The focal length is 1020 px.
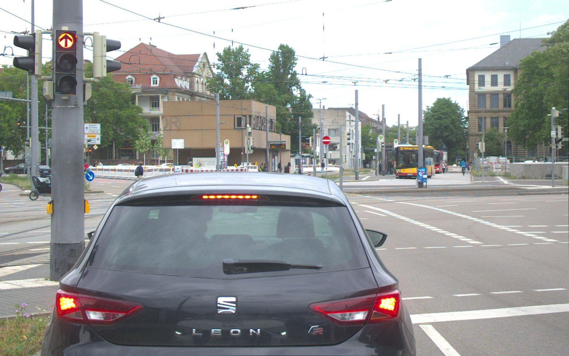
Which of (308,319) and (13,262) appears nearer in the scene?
(308,319)

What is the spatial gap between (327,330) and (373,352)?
215 mm

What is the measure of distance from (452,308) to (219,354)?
7.13m

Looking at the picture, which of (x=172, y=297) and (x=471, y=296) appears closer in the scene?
(x=172, y=297)

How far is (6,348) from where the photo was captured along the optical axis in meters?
7.71

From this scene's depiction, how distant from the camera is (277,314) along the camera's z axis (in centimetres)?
424

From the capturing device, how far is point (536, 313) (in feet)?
35.1

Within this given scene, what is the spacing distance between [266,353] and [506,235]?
19456 millimetres

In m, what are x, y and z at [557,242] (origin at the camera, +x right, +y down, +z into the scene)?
(5.74, 1.41, 21.24)

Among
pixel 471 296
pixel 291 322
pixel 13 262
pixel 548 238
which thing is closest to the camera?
pixel 291 322

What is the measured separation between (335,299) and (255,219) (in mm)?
536

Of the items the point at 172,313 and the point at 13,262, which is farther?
the point at 13,262

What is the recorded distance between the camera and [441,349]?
331 inches

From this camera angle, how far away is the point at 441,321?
32.9 feet

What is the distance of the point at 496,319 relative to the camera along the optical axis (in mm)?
10224

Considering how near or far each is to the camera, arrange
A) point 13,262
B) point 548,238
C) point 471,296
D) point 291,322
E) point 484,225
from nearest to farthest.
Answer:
point 291,322, point 471,296, point 13,262, point 548,238, point 484,225

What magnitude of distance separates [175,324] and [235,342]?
0.26 m

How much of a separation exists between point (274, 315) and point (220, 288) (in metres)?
0.25

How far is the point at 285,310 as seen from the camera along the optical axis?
4.19 metres

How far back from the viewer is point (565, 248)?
19.6m

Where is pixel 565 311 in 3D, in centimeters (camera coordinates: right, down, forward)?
(303, 145, 1086)

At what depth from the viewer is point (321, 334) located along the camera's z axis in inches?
166

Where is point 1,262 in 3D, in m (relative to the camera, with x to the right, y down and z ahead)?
(-4.48, 1.39, 16.20)
